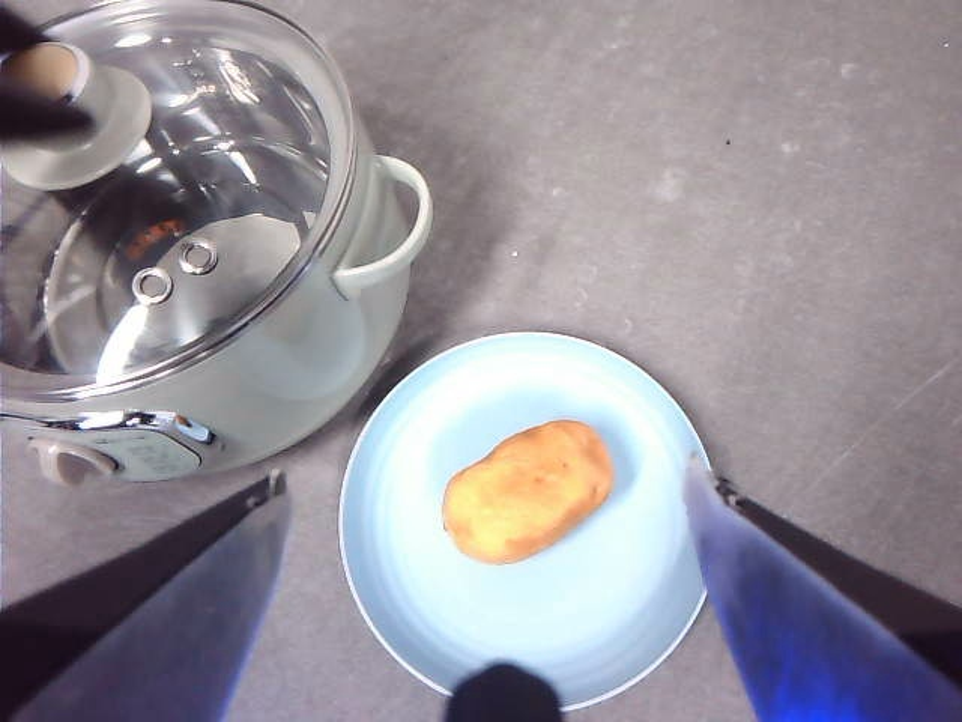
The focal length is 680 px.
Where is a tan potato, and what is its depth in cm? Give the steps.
Location: (543, 480)
Edge pixels: (455, 543), (600, 441)
Span in the image = sqrt((600 - 455)**2 + (543 - 441)**2) = 177 px
Actual span ~ 9.0 cm
Depth = focal length * actual span / span in the image = 680 * 9.0 / 177 = 34.6 cm
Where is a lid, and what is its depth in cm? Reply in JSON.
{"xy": [155, 229], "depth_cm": 44.4}
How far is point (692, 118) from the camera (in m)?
0.485
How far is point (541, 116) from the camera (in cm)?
49.9
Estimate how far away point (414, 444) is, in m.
0.390
